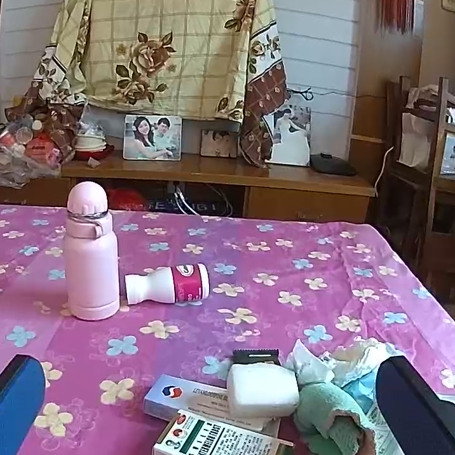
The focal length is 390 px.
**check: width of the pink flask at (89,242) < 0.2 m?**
yes

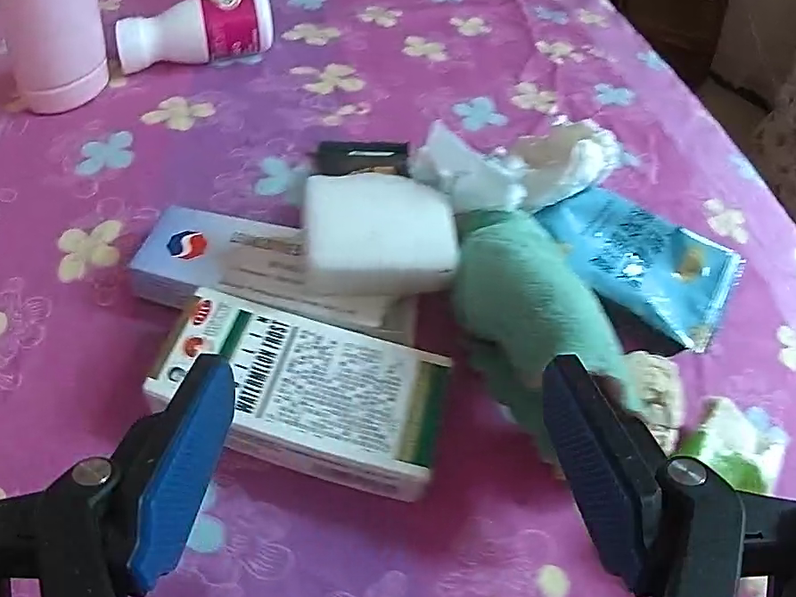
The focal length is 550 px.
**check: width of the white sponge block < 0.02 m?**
no

